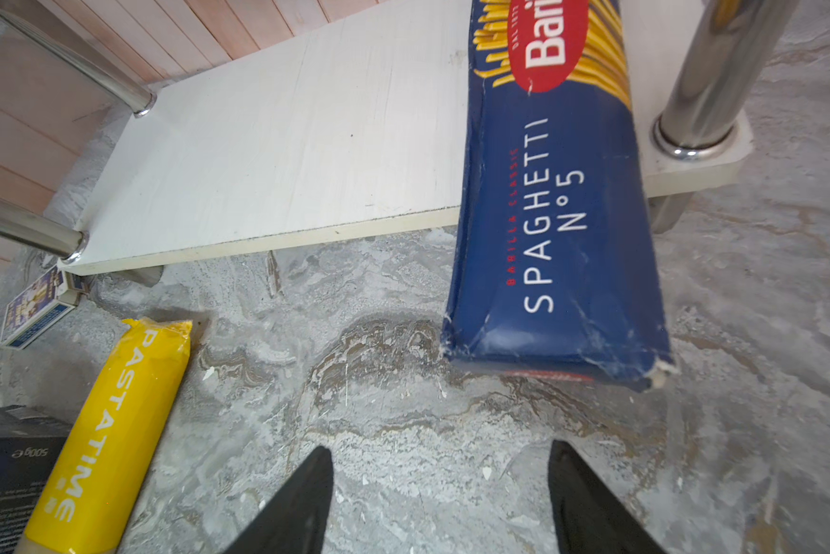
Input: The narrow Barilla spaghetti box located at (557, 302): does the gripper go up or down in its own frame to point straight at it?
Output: up
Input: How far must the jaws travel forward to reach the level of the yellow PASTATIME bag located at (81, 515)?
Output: 7 centimetres
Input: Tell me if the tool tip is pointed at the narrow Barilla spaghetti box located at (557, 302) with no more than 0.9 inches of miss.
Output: no
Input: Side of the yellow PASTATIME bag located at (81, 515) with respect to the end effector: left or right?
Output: left
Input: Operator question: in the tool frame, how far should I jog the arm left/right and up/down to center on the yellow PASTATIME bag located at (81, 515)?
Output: 24 centimetres to the left / 15 centimetres down
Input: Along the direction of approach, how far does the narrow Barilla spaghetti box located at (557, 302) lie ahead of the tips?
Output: 2 centimetres
